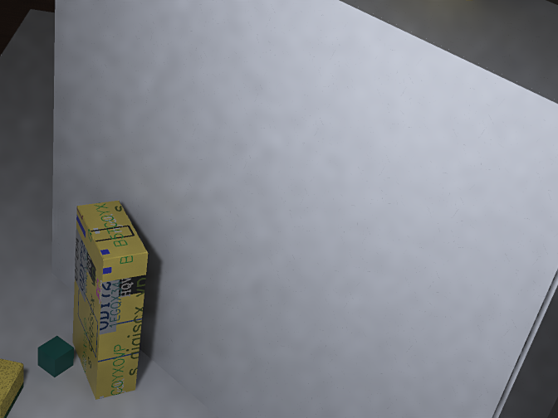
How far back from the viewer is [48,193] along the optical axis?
108.4 cm

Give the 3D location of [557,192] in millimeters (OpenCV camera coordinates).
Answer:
(166, -10, 489)

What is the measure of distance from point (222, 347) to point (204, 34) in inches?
11.56

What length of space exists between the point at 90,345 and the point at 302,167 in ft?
1.012

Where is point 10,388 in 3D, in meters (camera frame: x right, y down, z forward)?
(-0.246, 0.165, 0.772)

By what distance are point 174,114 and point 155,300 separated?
0.210m

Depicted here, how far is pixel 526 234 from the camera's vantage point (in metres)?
0.513

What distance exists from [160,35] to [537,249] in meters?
0.357

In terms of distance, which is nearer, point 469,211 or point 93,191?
point 469,211

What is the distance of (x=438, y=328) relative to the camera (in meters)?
0.588

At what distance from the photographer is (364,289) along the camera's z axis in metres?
0.625

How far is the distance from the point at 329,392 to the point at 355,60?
0.939ft

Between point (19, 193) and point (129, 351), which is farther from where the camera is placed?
point (19, 193)

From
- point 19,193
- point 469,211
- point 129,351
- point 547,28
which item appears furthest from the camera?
point 19,193

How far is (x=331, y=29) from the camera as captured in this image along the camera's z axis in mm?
566

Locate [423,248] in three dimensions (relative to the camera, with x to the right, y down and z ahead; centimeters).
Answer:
(10.0, 2.7, 57.3)

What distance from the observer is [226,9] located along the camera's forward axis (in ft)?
2.063

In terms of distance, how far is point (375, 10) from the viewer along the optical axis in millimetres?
550

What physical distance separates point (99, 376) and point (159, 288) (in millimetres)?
101

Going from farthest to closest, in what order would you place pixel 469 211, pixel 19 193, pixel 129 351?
pixel 19 193
pixel 129 351
pixel 469 211

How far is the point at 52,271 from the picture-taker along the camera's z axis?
0.955 m

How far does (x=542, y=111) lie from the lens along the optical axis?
47.9 centimetres
